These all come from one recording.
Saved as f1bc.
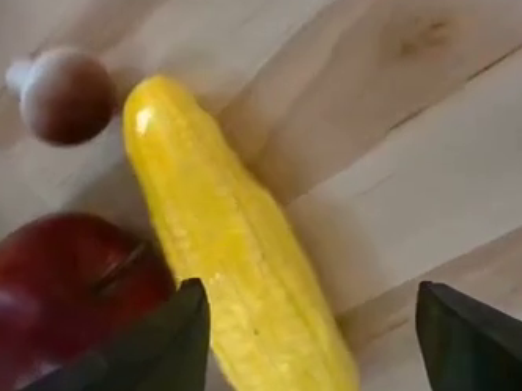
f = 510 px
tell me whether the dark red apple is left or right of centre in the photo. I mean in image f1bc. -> Left.
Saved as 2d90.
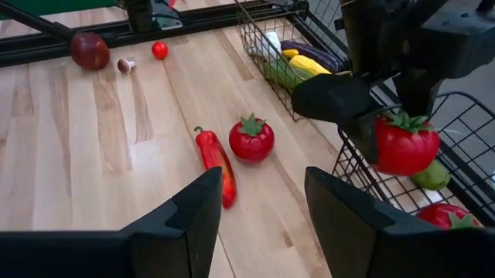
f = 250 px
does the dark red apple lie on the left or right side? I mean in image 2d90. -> Left.
